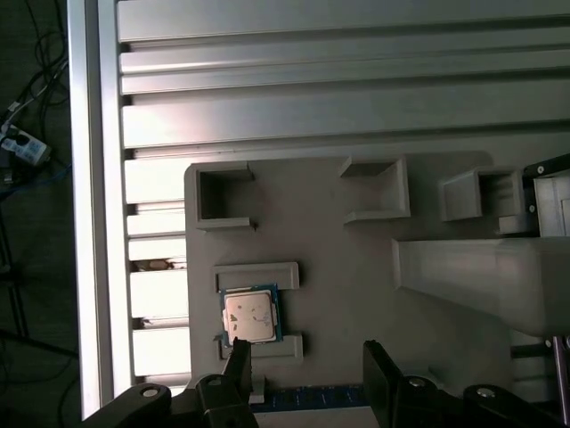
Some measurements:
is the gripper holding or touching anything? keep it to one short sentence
it doesn't look like it's holding anything, its fingers are apart.
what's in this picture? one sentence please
a robot gripper's black fingers are over a grey fixture with raised holders and a cpu chip on it, all sitting on a slatted metal table with some cables off to the left.
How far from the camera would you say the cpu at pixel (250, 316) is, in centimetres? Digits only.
22.4
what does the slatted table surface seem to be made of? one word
metal
